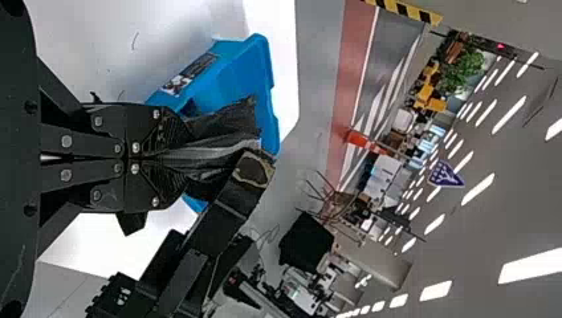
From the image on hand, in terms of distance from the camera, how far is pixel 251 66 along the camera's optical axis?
18.29 inches

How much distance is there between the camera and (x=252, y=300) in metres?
2.39

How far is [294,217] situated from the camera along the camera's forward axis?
15.522ft

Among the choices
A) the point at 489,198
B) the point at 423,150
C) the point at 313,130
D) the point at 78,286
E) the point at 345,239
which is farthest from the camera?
the point at 423,150

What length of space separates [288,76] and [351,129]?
456.8 centimetres

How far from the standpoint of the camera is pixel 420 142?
9312 millimetres

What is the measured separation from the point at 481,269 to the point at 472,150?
3.87 meters

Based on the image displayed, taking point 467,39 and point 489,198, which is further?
point 467,39

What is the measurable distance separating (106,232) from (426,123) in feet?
33.73

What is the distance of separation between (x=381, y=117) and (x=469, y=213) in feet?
9.19

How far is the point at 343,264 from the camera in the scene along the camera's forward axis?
24.630 feet

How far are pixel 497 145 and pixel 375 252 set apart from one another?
360.3cm

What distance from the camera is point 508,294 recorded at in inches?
120.96

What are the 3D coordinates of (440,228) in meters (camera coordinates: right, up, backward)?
(3.359, -1.494, -6.008)

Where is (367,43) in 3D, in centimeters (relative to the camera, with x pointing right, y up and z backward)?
(109.9, 146.4, -363.3)

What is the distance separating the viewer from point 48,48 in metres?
0.27

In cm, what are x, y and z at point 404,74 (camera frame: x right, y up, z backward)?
(295.8, 199.4, -684.0)

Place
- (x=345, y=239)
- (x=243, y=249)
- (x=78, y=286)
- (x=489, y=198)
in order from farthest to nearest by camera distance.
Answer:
(x=345, y=239)
(x=489, y=198)
(x=243, y=249)
(x=78, y=286)

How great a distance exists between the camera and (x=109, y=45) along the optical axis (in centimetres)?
31.5

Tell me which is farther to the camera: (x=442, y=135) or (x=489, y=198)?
(x=442, y=135)

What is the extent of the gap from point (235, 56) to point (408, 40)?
6112 mm

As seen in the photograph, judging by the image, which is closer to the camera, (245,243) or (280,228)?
(245,243)

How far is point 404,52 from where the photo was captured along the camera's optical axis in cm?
568.6
